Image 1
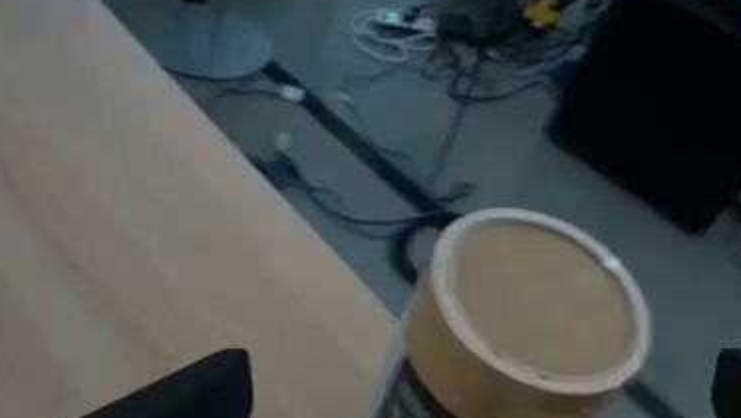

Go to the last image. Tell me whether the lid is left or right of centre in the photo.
Right
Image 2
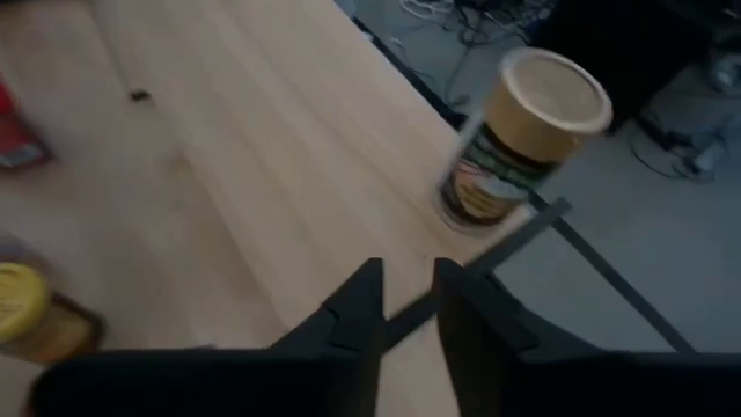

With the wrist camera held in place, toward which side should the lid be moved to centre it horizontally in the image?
Right
